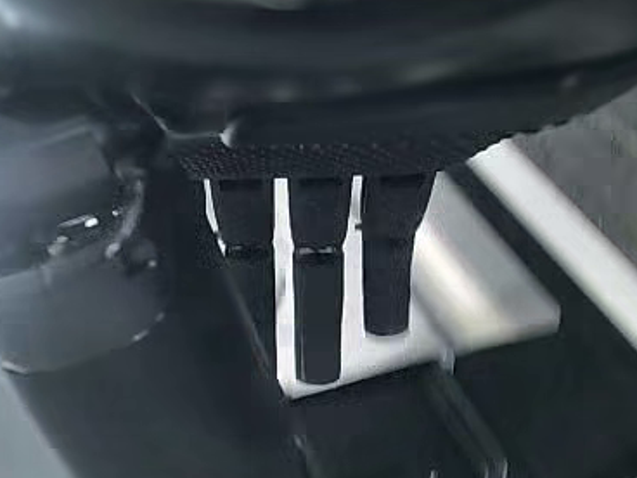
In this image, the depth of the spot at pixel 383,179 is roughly 121 millimetres.
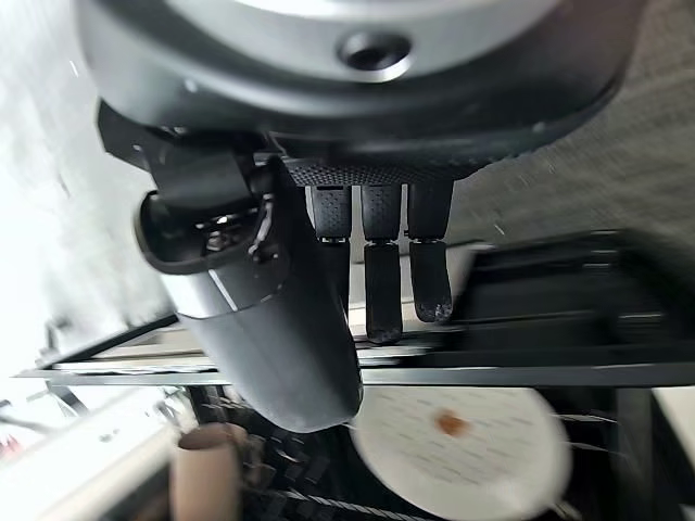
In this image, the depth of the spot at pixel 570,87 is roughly 44 millimetres.
